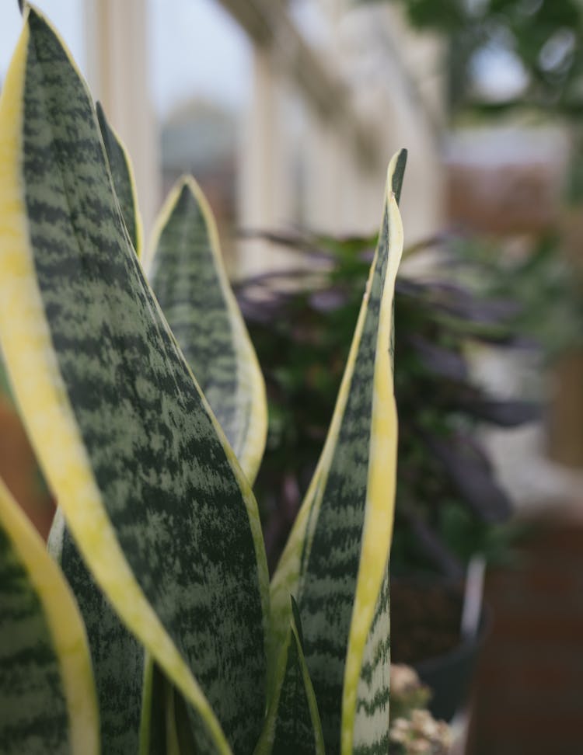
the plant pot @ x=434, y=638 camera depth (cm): 88.3
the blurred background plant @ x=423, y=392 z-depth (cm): 89.7
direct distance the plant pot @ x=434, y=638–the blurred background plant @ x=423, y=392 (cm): 18.0
